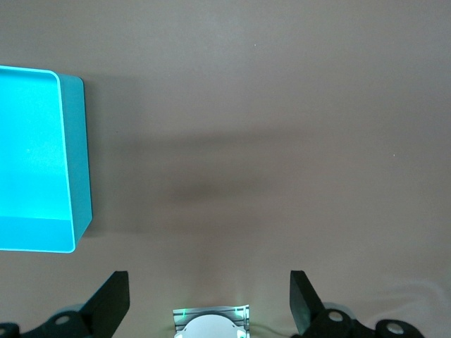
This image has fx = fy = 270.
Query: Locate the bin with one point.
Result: (x=74, y=176)
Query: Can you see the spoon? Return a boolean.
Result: False
